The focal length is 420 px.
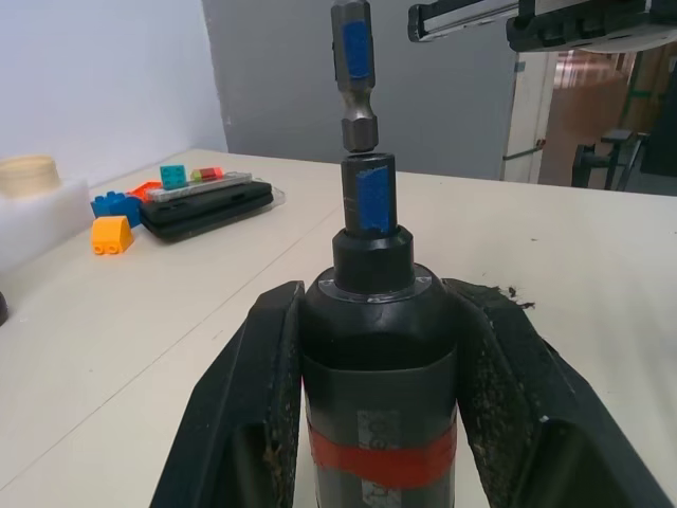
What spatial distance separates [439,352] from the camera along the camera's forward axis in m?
0.08

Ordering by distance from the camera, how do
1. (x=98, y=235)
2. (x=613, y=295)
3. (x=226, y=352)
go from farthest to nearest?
(x=98, y=235) → (x=613, y=295) → (x=226, y=352)

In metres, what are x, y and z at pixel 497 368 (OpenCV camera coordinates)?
(0.025, 0.018, 0.067)

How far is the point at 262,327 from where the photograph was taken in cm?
7.5

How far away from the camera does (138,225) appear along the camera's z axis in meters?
0.51

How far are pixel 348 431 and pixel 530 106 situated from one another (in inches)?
36.68

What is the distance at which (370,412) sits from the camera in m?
0.08

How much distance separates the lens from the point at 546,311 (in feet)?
1.05

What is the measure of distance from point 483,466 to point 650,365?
0.26 metres

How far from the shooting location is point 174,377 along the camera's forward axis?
28.1 cm

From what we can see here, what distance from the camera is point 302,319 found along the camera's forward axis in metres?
0.08

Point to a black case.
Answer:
(205, 203)

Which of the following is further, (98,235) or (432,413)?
(98,235)

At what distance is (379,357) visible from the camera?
75 millimetres

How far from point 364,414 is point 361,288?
2.4 centimetres

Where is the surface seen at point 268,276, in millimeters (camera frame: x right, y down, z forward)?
(-66, 19, 395)

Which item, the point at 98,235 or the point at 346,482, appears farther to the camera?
the point at 98,235

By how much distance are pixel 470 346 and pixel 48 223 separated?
0.54m

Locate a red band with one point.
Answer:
(382, 464)
